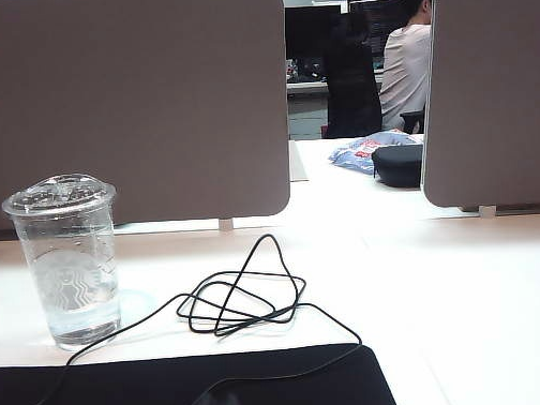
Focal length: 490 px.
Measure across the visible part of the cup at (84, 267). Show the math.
Physical size ≈ 15.9 cm
Opposite edges: (50, 178), (110, 332)
Apparent size = √((110 - 50)² + (332 - 178)²) = 165 px
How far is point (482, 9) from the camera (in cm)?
62.7
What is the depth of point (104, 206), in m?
0.438
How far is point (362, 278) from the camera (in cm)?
58.1
